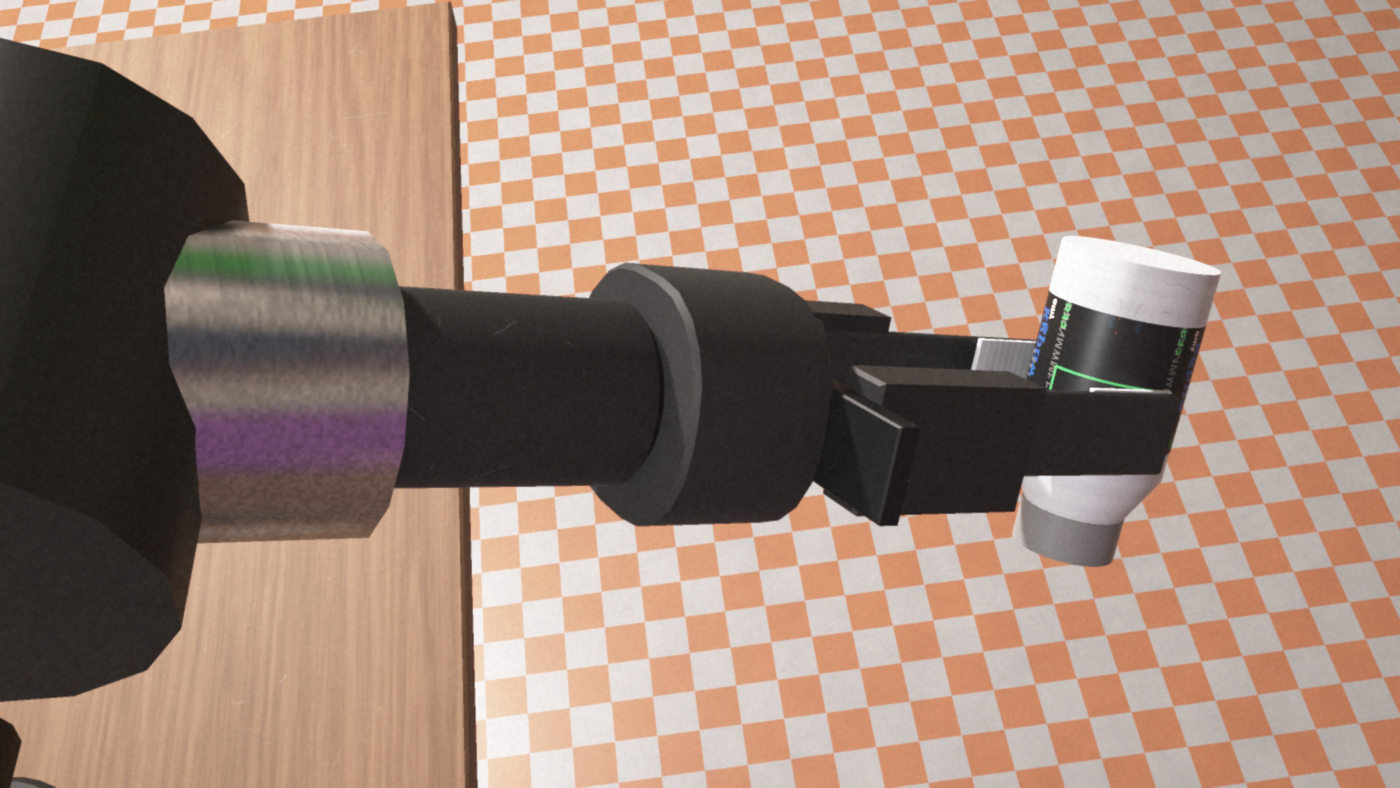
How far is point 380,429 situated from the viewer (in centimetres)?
26.5

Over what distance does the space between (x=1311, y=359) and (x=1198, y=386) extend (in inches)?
6.45

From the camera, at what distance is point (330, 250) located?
0.272 metres

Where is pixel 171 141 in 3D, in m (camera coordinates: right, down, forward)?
(-0.099, -0.047, 0.263)

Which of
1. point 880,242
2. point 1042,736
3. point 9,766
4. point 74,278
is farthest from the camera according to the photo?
point 880,242

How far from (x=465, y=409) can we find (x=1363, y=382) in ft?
6.034

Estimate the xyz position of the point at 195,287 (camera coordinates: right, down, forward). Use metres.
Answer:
(-0.090, -0.019, 0.250)

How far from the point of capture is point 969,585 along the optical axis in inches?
67.67

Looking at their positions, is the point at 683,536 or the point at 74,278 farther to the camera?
the point at 683,536

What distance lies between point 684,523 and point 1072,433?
0.110 metres

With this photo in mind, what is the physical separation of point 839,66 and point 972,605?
3.278ft

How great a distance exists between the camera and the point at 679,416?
304 mm

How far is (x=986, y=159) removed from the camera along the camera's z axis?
215.5cm

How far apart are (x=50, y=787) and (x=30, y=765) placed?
0.171ft

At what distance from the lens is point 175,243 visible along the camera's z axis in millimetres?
254

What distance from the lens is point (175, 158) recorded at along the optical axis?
261mm

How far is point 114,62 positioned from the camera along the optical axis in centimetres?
109.3

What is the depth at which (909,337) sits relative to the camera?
1.293 ft

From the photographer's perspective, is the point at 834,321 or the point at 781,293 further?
the point at 834,321

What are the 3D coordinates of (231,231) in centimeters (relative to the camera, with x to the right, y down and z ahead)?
(-9.0, -3.1, 26.8)

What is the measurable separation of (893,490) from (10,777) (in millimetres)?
516

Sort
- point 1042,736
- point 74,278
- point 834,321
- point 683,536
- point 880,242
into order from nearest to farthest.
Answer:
point 74,278
point 834,321
point 1042,736
point 683,536
point 880,242

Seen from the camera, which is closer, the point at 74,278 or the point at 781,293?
the point at 74,278
